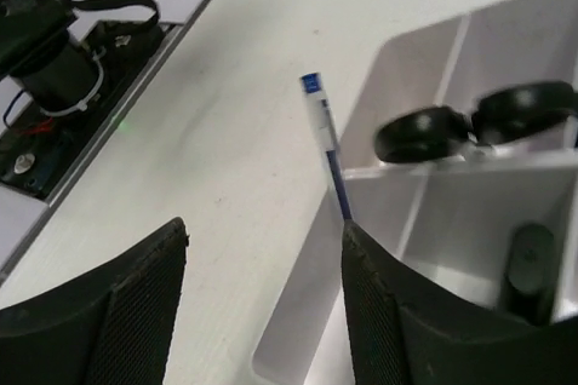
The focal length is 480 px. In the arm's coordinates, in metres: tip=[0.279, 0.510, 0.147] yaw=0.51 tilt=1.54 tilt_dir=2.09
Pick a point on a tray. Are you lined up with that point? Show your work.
Tray: pixel (307, 304)
Going straight down, the gripper lands at: (334, 352)
Gap right in the image ≈ -0.006 m
Gap up in the image ≈ 0.011 m
Image right, in the arm's axes = (cos(yaw), sin(yaw)) = (cos(0.51), sin(0.51)) = (0.873, 0.488)
Image up, in the arm's axes = (-sin(yaw), cos(yaw)) = (-0.488, 0.873)
Move = gap right * image right + gap up * image up = -0.006 * (0.873, 0.488) + 0.011 * (-0.488, 0.873) = (-0.011, 0.007) m
Goal = tip + move = (0.279, 0.510) + (-0.011, 0.007) = (0.268, 0.517) m
Distance to move = sqrt((-0.011)^2 + 0.007^2) = 0.013 m
Lined up (within 0.02 m)? 0.013 < 0.02, so yes
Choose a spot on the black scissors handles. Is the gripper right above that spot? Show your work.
Black scissors handles: pixel (476, 122)
Going straight down, the gripper lands at: (334, 352)
Gap right in the image ≈ 0.069 m
Gap up in the image ≈ 0.023 m
Image right, in the arm's axes = (cos(yaw), sin(yaw)) = (cos(0.51), sin(0.51)) = (0.873, 0.488)
Image up, in the arm's axes = (-sin(yaw), cos(yaw)) = (-0.488, 0.873)
Move = gap right * image right + gap up * image up = 0.069 * (0.873, 0.488) + 0.023 * (-0.488, 0.873) = (0.049, 0.054) m
Goal = tip + move = (0.279, 0.510) + (0.049, 0.054) = (0.328, 0.564) m
Distance to move = sqrt(0.049^2 + 0.054^2) = 0.073 m
Lined up (within 0.02 m)? 0.073 >= 0.02, so no
